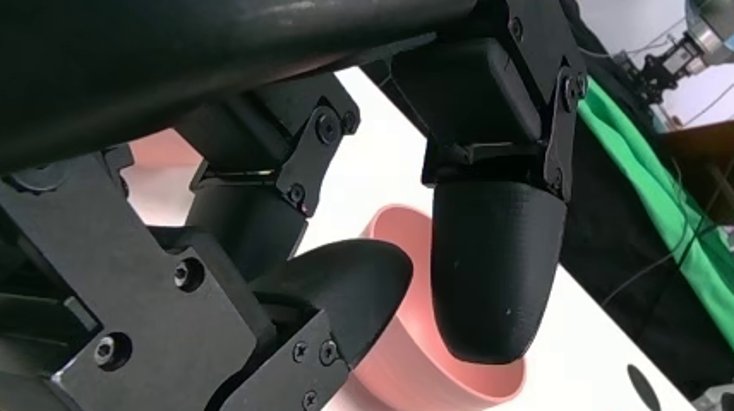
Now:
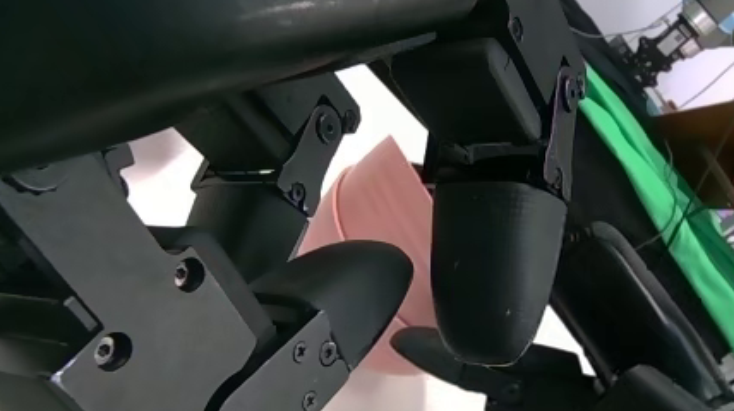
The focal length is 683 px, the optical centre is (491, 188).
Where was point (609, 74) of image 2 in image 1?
[616, 92]
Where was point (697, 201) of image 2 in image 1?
[707, 219]
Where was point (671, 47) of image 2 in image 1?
[677, 65]
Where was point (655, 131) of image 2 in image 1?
[663, 148]
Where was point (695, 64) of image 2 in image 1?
[700, 81]
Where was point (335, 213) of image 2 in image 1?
hidden
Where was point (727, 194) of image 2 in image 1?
out of view
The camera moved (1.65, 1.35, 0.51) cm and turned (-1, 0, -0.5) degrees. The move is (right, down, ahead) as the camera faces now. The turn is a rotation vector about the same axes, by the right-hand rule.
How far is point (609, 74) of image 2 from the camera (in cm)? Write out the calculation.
Match in image 1: (616, 92)
Lens distortion: small
Corrected for the turn = (616, 92) rotated by (1, 0, 0.5) degrees = (617, 81)
Disparity in x = 617 - 609 = 8 px, too small to triangulate
Estimated depth ≈ 126.2 cm
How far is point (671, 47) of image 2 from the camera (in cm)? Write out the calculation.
Match in image 1: (677, 65)
Lens distortion: small
Corrected for the turn = (677, 65) rotated by (1, 0, 0.5) degrees = (679, 54)
Disparity in x = 679 - 671 = 8 px, too small to triangulate
Estimated depth ≈ 140.6 cm
